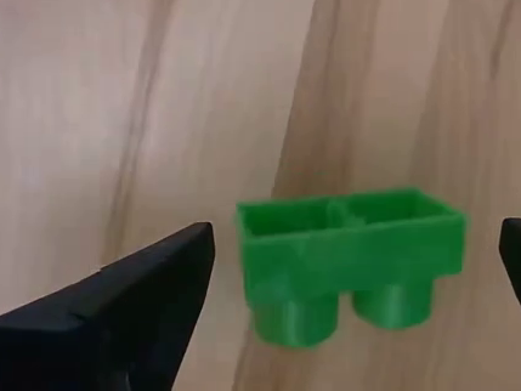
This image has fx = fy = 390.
How wide should I open the fingers to get around the green block in cm? Leave out the unit.
3.6

Please tell me the depth of the green block as seen from the camera. Give it in cm. Leave out the unit.
10.5

how big is the green block lengthwise
Give it in cm. Leave out the unit.
6.1

